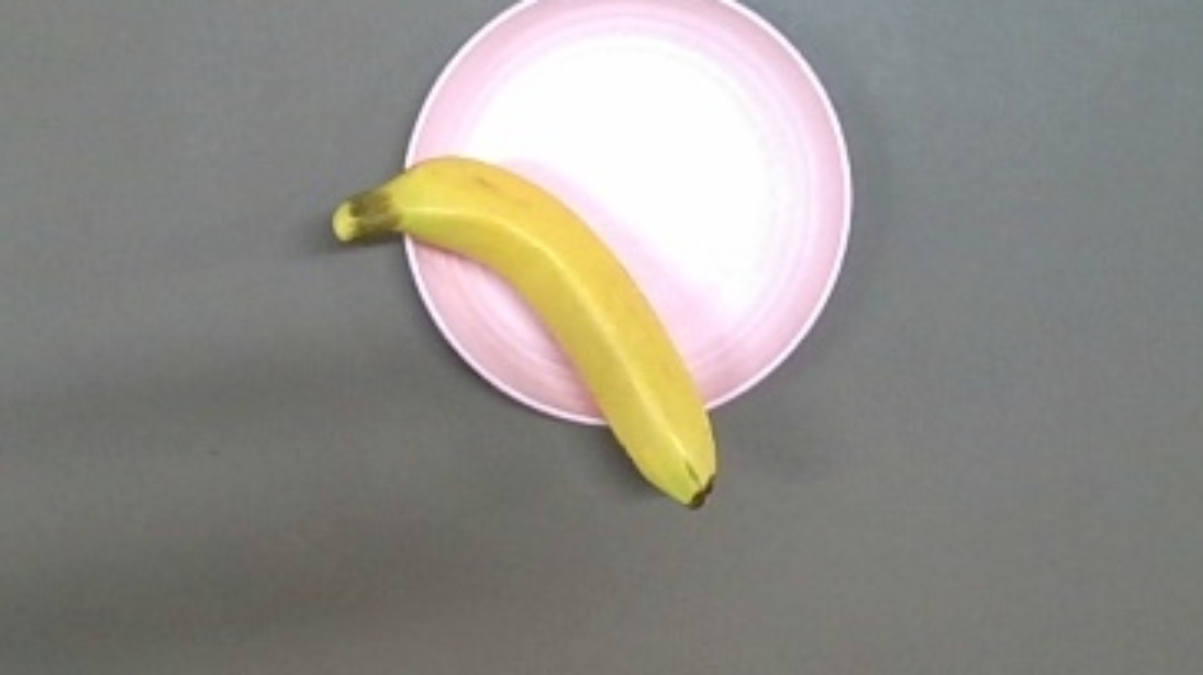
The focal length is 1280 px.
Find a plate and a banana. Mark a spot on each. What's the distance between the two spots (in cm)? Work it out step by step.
Plate: at (637, 97), depth ≈ 56.5 cm
Banana: at (479, 212), depth ≈ 54.2 cm
Difference across the image ≈ 8.8 cm
Depth difference = 56.5 - 54.2 = 2.3 cm
Distance = √(difference across the image² + depth difference²) = √(8.8² + 2.3²) = 9.1 cm
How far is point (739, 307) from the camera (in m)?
0.58
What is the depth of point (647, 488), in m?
0.60
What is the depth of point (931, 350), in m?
0.59
